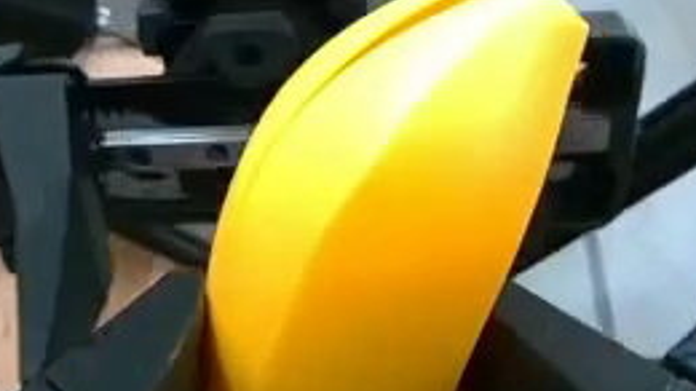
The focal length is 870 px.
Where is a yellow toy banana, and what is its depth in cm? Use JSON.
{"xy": [386, 183], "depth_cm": 8.3}
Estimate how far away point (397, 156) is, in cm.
8.3
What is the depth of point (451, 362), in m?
0.088
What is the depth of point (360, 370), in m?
0.087
